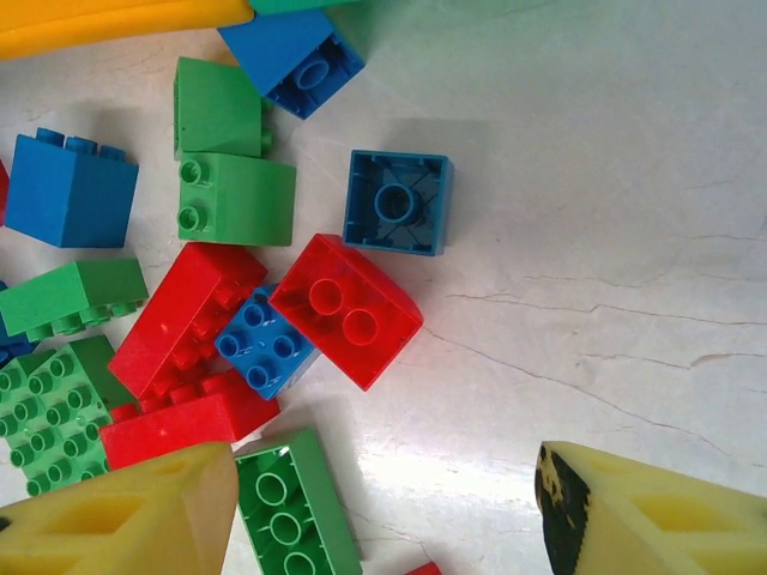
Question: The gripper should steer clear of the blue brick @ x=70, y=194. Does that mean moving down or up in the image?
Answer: down

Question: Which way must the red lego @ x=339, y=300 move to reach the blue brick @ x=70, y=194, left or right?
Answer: left

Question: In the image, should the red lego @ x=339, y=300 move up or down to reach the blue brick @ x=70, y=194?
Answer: up

